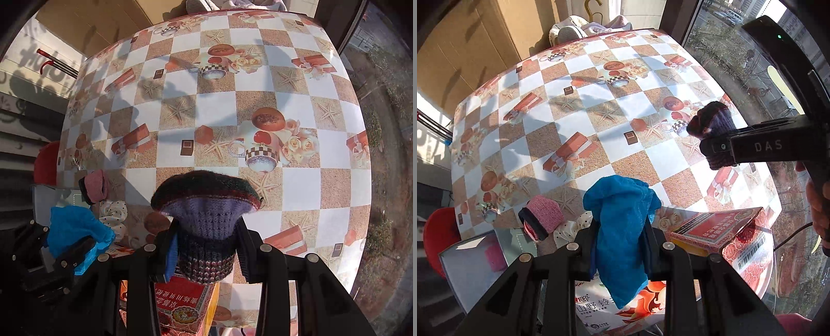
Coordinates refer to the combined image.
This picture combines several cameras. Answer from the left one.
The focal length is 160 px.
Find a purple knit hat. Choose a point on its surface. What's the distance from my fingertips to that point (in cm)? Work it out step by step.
Where the fingertips would meet: at (209, 220), depth ≈ 12.9 cm
Purple knit hat: at (206, 207), depth ≈ 8.4 cm
Forward = object depth - fingertip depth = 8.4 - 12.9 = -4.5 cm
Right of the fingertips ≈ -0.2 cm
Down from the fingertips ≈ -2.0 cm
Distance = √(forward² + right² + down²) = √((-4.5)² + (-0.2)² + (-2.0)²) = 4.9 cm
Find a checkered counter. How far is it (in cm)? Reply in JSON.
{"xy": [216, 111], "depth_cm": 23.7}
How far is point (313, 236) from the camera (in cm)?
19.8
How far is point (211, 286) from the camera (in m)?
0.155
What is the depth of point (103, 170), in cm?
27.8
